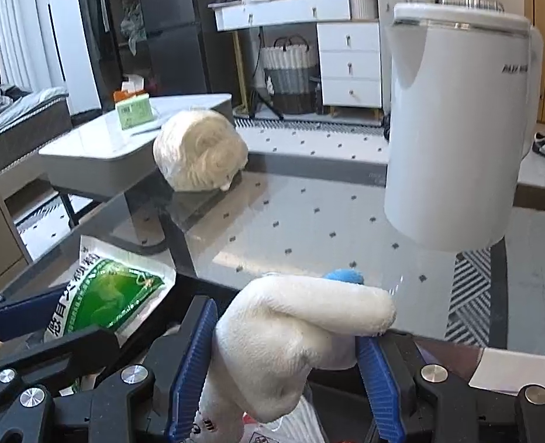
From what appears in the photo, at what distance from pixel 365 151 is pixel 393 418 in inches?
64.45

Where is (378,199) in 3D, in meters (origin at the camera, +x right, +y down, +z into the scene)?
(0.126, -0.026, 0.415)

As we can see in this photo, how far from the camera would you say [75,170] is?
104.9 centimetres

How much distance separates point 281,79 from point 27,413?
221.5 centimetres

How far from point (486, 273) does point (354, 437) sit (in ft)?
0.65

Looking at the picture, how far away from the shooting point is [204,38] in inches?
79.64

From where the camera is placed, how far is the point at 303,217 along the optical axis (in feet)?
1.31

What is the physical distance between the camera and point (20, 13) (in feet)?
7.68

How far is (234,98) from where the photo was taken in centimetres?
235.6

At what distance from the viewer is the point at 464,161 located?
274 mm

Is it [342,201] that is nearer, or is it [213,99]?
[342,201]

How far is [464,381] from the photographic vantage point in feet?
0.23

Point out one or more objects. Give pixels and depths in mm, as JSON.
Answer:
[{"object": "white plush toy", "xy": [296, 340], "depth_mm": 90}]

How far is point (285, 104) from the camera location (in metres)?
2.17

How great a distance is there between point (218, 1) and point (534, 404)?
7.730ft

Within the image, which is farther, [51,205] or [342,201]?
[51,205]

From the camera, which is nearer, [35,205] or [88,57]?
[35,205]

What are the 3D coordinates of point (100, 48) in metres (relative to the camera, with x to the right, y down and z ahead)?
(-1.435, -1.427, 2.483)
